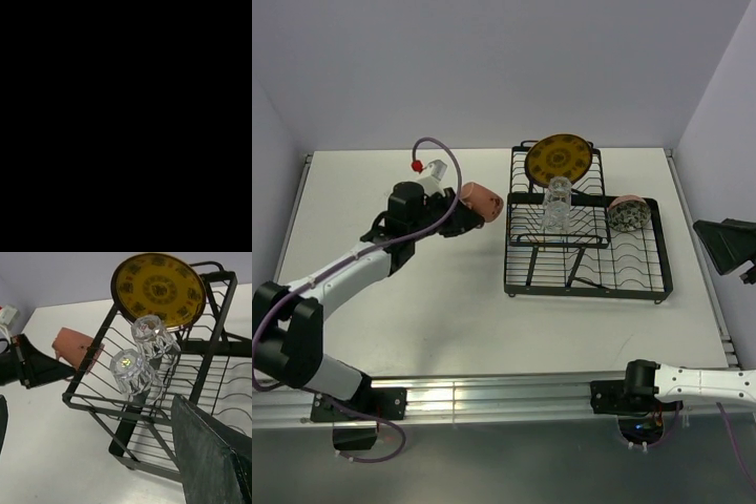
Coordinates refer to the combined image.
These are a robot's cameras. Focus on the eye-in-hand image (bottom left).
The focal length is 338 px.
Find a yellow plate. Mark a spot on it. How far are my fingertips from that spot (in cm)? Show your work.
Where the fingertips would meet: at (87, 405), depth ≈ 14.9 cm
Yellow plate: at (158, 290), depth ≈ 53.1 cm
Ahead = object depth - fingertip depth = 53.1 - 14.9 = 38.2 cm
Right of the fingertips ≈ 9.9 cm
Down from the fingertips ≈ -13.4 cm
Straight-line distance = sqrt(ahead^2 + right^2 + down^2) = sqrt(38.2^2 + 9.9^2 + (-13.4)^2) = 41.7 cm
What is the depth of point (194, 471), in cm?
11.2
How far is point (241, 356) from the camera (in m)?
0.667
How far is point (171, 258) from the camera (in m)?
0.476
